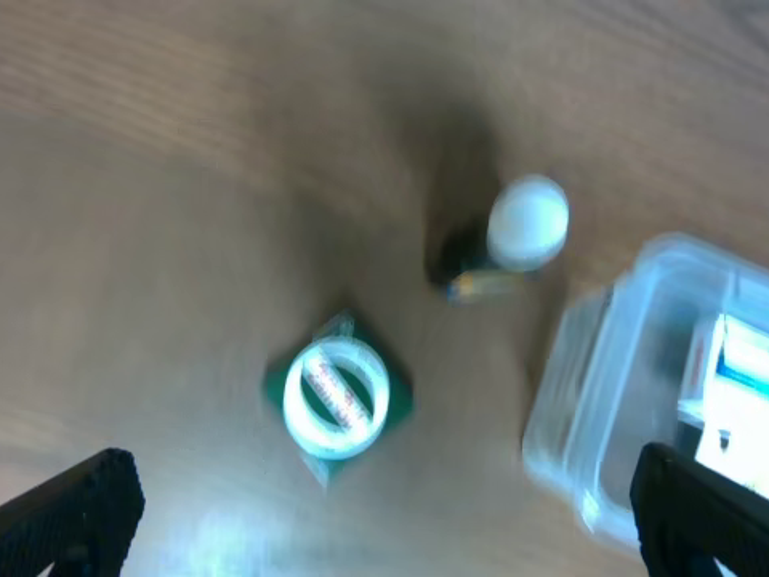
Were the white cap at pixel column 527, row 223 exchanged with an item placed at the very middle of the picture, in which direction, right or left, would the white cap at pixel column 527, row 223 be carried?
left
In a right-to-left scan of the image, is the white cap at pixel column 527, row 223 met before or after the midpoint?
before
